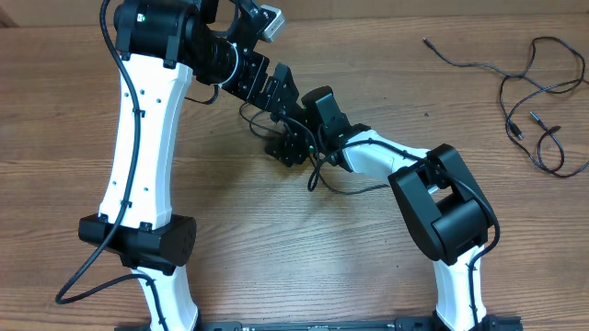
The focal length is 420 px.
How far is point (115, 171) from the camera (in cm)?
43.7
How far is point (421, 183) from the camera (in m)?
0.523
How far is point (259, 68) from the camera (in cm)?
55.4
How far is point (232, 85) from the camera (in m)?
0.571
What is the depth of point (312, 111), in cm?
77.6
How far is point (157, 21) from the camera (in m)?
0.419
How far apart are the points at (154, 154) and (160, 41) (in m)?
0.114
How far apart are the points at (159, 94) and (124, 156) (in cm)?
7.4
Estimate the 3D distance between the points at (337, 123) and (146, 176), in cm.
41.6
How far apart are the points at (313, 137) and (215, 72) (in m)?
0.325
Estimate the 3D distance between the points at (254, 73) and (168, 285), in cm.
30.4
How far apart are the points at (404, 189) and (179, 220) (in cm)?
27.7
